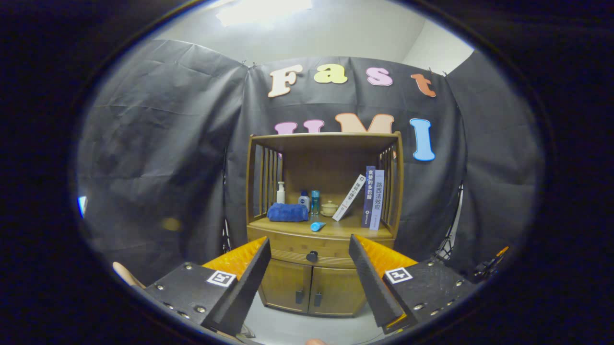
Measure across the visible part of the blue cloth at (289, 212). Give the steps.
True span ~ 16.7 cm
Edge pixels: (267, 211), (308, 213)
Apparent span = sqrt((308 - 267)**2 + (213 - 211)**2) = 41 px
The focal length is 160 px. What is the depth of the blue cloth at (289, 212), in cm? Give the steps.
Depth = focal length * true span / apparent span = 160 * 16.7 / 41 = 65.2 cm
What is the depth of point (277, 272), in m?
0.494
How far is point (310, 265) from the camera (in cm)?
46.9
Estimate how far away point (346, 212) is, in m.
0.679
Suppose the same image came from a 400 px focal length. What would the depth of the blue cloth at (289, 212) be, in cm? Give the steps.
Depth = focal length * true span / apparent span = 400 * 16.7 / 41 = 162.9 cm
